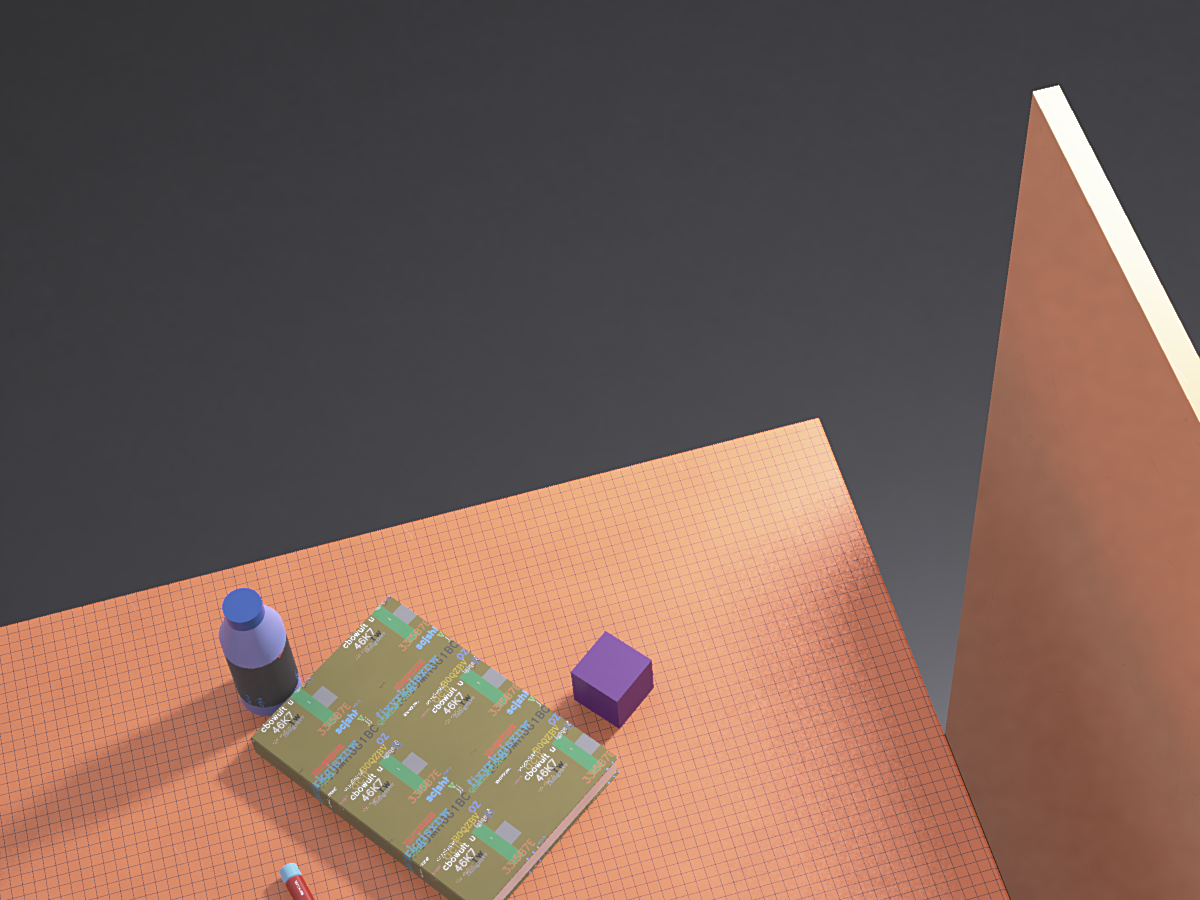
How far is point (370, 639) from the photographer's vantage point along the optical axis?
1928mm

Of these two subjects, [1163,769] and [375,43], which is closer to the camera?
[1163,769]

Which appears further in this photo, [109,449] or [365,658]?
[109,449]

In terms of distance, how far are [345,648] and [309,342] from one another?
1096mm

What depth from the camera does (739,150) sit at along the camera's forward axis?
10.193ft

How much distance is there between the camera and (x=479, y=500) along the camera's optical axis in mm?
2832

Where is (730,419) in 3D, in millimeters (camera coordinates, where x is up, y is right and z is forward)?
(36, 152, 2877)

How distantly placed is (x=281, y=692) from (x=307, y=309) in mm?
1163

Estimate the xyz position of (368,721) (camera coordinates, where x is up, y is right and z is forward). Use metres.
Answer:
(-0.208, -0.177, 1.887)

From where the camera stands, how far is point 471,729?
1879 mm

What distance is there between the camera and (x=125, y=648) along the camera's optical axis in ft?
6.440

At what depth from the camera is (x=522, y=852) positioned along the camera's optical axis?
5.968 feet

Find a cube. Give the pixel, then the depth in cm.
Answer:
[612, 679], 187.4 cm

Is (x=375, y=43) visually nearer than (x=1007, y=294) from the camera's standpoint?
No

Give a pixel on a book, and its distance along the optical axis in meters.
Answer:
(436, 756), 1.867 meters

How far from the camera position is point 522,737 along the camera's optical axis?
1.872 m

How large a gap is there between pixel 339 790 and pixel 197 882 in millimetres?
126

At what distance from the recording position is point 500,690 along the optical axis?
1896 millimetres

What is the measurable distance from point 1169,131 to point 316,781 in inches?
65.74
